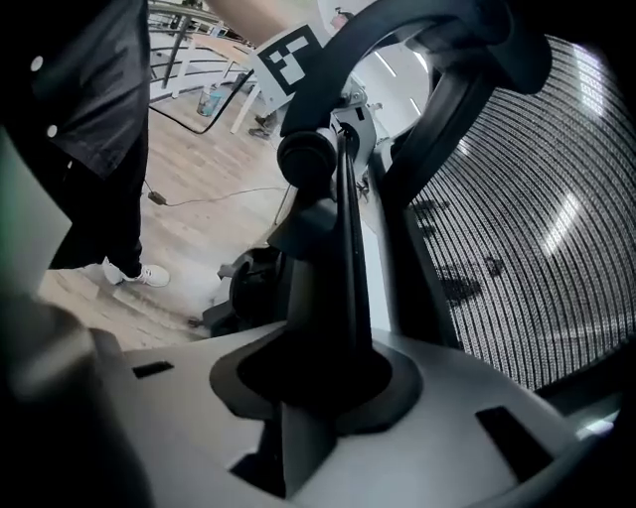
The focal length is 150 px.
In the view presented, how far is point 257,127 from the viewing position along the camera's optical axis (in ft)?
4.850

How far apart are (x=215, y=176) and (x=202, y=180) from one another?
12.1cm

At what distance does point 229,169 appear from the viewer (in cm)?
112.7

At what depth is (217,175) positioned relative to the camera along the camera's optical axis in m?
1.031

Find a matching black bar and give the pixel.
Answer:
(349, 237)

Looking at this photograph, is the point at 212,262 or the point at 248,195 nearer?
the point at 212,262

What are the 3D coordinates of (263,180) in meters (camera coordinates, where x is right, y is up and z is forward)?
(-0.551, 0.719, 1.369)

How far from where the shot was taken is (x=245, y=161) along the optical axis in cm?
128.2

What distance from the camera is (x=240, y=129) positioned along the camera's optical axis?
1316 mm

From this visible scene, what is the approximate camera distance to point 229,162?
1.142 metres

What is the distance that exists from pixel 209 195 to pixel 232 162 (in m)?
0.468

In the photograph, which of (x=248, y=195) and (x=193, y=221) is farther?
(x=248, y=195)

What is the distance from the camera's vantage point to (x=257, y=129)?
143.7cm

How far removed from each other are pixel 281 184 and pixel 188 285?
128.3 centimetres

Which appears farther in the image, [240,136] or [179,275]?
[240,136]

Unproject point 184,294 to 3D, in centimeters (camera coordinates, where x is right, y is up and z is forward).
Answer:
(-78.4, -24.7, 68.5)

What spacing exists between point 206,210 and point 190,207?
0.376 feet

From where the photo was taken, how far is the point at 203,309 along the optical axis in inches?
29.17
